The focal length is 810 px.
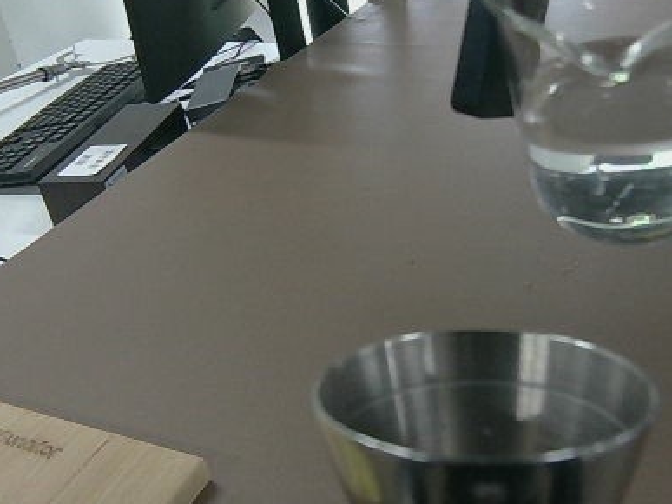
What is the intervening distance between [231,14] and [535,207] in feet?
2.040

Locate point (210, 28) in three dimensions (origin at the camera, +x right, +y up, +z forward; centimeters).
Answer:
(-15.8, 28.5, 104.2)

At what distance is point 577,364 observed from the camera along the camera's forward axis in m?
0.121

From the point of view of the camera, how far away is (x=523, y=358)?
0.420 feet

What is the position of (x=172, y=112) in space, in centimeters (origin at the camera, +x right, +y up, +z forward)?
(-21.4, 18.5, 108.9)

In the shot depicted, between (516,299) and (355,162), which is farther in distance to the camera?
(355,162)

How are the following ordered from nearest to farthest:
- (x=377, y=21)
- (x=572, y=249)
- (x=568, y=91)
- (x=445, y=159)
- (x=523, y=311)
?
(x=568, y=91)
(x=523, y=311)
(x=572, y=249)
(x=445, y=159)
(x=377, y=21)

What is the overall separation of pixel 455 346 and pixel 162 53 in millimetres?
846

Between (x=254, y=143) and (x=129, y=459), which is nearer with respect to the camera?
(x=129, y=459)

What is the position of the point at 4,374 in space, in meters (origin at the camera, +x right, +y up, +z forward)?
(-0.225, -0.083, 0.578)

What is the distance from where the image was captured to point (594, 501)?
96mm

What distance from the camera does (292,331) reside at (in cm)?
56.8

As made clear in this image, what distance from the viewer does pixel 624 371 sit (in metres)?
0.110

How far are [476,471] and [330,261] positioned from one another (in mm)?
546

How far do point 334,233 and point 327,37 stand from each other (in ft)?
1.815

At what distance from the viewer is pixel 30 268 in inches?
27.49

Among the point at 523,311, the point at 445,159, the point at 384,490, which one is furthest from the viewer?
the point at 445,159

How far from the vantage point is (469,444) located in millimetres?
131

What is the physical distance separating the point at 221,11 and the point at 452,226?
0.577 m

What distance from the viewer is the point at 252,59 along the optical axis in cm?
129.1

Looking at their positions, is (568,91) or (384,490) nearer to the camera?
(384,490)

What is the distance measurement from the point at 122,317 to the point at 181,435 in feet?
0.487

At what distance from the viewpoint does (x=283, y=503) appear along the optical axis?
1.442 ft
